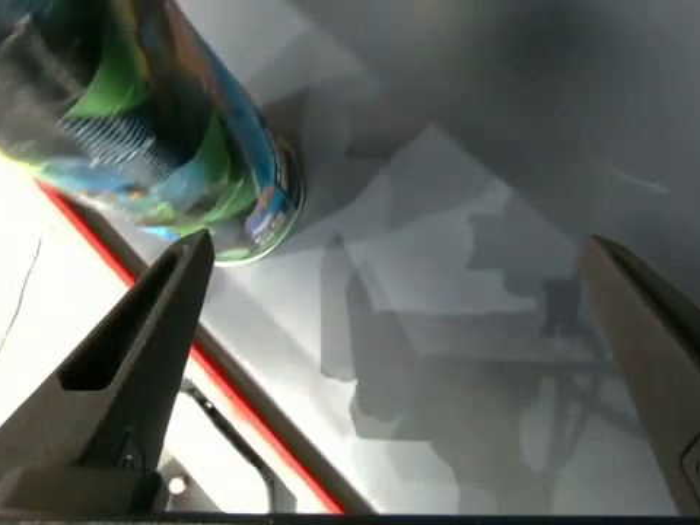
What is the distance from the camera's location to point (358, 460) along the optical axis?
0.210 metres

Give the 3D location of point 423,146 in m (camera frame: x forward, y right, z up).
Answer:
(0.241, 0.037, 0.059)

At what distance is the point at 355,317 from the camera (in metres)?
0.224

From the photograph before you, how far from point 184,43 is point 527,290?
0.174 meters

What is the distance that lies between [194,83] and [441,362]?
0.154m

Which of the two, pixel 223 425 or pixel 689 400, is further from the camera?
pixel 223 425

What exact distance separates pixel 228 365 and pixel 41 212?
0.134 metres

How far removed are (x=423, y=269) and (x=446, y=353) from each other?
41 millimetres

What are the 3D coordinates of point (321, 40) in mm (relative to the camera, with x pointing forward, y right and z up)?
(259, -15, 121)

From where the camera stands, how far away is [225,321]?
228 millimetres

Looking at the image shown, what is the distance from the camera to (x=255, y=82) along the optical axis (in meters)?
0.257

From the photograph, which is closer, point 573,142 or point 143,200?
point 143,200

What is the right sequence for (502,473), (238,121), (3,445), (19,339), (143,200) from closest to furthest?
(3,445) → (143,200) → (238,121) → (502,473) → (19,339)

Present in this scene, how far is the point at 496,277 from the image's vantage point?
0.224 meters

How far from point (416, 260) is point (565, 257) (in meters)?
0.071

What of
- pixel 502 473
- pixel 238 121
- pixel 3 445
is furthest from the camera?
pixel 502 473

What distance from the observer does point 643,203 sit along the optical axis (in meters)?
0.225

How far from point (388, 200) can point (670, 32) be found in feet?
0.569

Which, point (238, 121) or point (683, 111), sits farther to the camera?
point (683, 111)

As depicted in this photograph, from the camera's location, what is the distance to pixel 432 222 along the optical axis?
232 millimetres

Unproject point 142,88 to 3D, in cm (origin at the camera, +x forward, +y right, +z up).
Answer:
(10.3, -4.4, 3.7)

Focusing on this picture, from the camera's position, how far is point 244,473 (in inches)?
8.61

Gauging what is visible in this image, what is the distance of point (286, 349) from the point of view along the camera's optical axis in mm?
224
